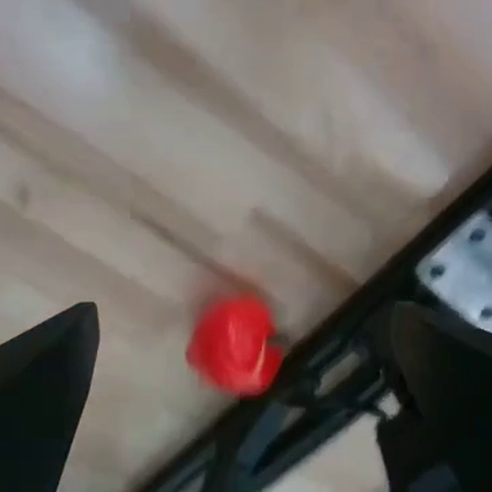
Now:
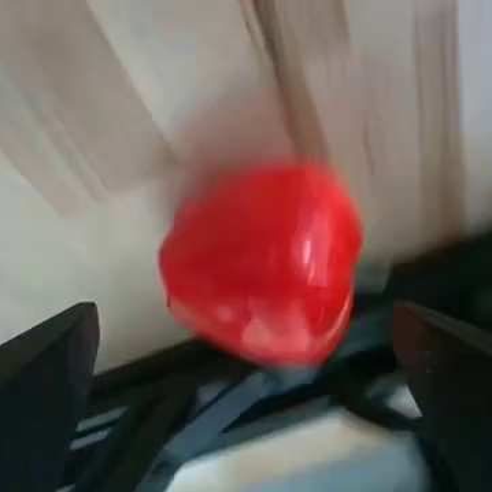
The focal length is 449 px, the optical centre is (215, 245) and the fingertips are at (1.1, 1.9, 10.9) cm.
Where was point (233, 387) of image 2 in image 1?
[262, 413]
